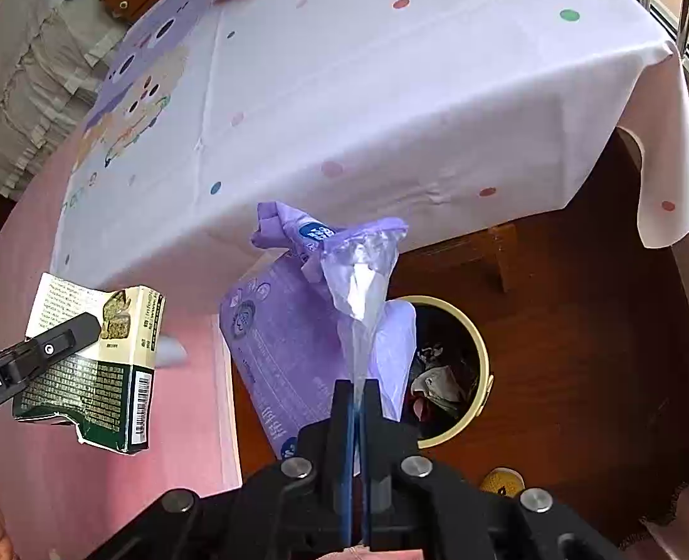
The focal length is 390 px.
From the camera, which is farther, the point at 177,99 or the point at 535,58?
the point at 177,99

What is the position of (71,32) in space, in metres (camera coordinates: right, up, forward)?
(-1.179, 1.056, 1.074)

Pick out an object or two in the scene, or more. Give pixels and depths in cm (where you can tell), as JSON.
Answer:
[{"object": "purple plastic bag", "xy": [293, 343], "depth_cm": 15.1}, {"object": "round yellow-rimmed trash bin", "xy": [485, 375]}]

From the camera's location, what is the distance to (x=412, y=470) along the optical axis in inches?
2.93

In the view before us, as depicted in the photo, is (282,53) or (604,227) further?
(604,227)

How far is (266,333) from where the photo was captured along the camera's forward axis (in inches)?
6.37

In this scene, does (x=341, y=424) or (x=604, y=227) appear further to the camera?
(x=604, y=227)

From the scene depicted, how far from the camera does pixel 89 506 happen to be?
0.469 m

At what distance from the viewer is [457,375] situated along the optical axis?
65.5cm

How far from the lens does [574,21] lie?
147 millimetres

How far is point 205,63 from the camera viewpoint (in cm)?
32.5

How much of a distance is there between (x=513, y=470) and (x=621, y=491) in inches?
9.69

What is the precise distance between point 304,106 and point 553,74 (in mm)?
147

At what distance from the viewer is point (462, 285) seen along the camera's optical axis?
820 millimetres

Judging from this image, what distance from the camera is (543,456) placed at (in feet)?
2.081

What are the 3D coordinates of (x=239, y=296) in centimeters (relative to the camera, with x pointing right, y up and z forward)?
(-5.1, -0.8, 18.3)

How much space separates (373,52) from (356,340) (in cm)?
18.4

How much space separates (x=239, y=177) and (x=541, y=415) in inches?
27.98
